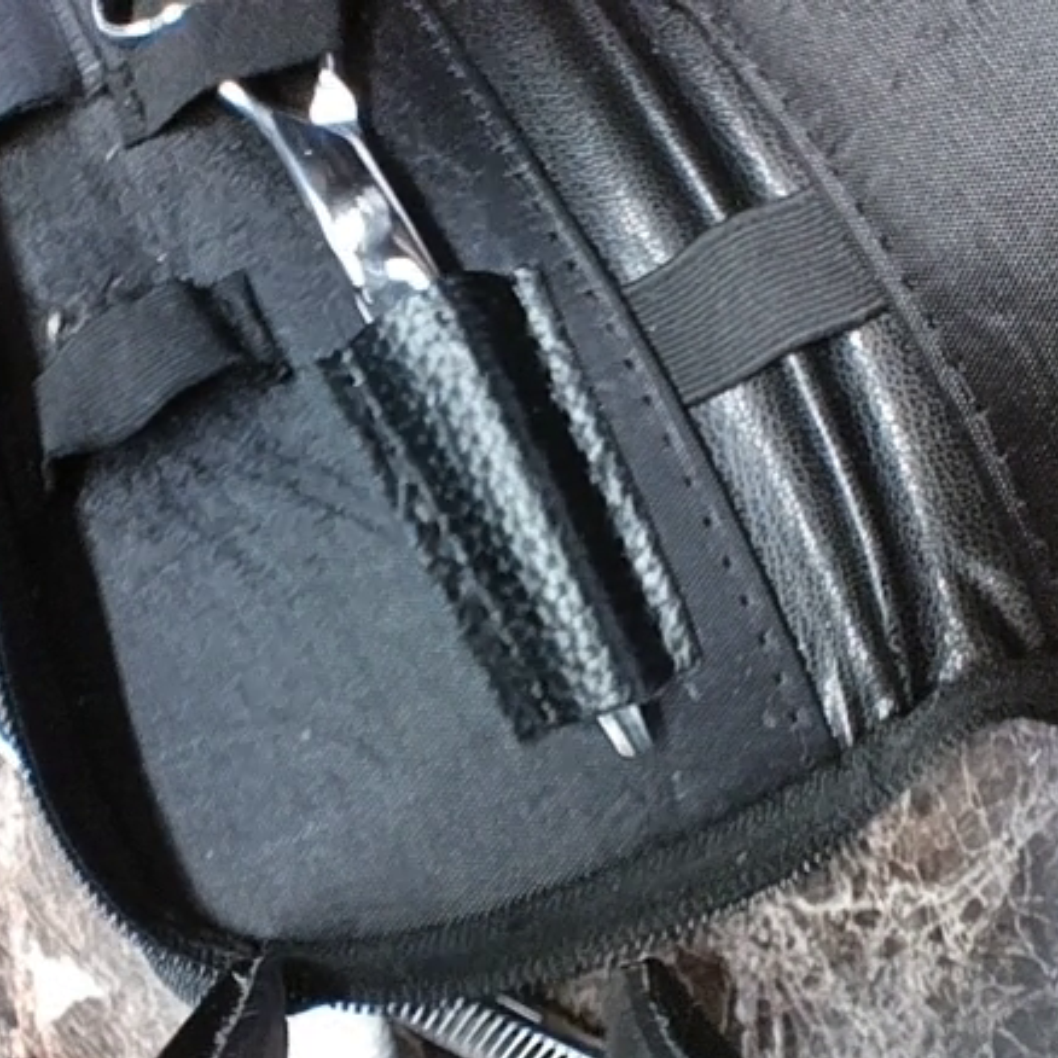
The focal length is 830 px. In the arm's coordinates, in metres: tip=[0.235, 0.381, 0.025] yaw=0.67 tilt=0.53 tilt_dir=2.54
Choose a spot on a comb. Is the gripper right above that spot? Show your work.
Comb: at (513, 1044)
Spot straight below the gripper: (447, 1002)
Error right in the image ≈ 0.007 m
Error up in the image ≈ -0.012 m
Image right, in the arm's axes = (cos(yaw), sin(yaw)) = (cos(0.67), sin(0.67)) = (0.784, 0.621)
Image up, in the arm's axes = (-sin(yaw), cos(yaw)) = (-0.621, 0.784)
Move = error right × image right + error up × image up = 0.007 × (0.784, 0.621) + (-0.012) × (-0.621, 0.784) = (0.013, -0.005) m
Goal = tip + move = (0.235, 0.381) + (0.013, -0.005) = (0.248, 0.376) m
Length of the move = √(0.013² + (-0.005)²) = 0.014 m
Lined up (within 0.02 m)? 0.014 < 0.02, so yes
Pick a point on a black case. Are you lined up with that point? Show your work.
Black case: at (298, 677)
Spot straight below the gripper: (447, 1002)
Error right in the image ≈ -0.019 m
Error up in the image ≈ 0.041 m
Image right, in the arm's axes = (cos(yaw), sin(yaw)) = (cos(0.67), sin(0.67)) = (0.784, 0.621)
Image up, in the arm's axes = (-sin(yaw), cos(yaw)) = (-0.621, 0.784)
Move = error right × image right + error up × image up = -0.019 × (0.784, 0.621) + 0.041 × (-0.621, 0.784) = (-0.040, 0.020) m
Goal = tip + move = (0.235, 0.381) + (-0.040, 0.020) = (0.195, 0.401) m
Length of the move = √((-0.040)² + 0.020²) = 0.045 m
Lined up (within 0.02 m)? 0.045 ≥ 0.02, so no
